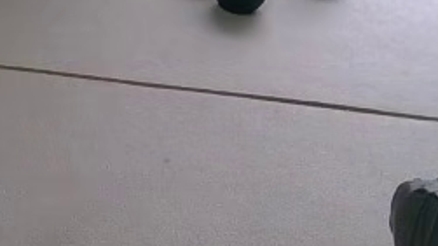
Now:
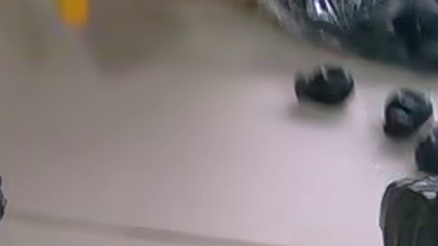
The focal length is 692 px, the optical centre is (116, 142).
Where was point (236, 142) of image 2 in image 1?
out of view
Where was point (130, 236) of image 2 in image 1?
out of view
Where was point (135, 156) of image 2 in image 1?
out of view
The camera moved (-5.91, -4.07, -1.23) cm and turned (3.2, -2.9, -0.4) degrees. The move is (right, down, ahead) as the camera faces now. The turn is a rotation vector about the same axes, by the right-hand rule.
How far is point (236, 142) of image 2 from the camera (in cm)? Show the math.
In image 1: out of view, so can't triangulate
Depth: about 24.5 cm
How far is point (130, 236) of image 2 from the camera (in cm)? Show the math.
In image 1: out of view, so can't triangulate
Depth: about 20.5 cm
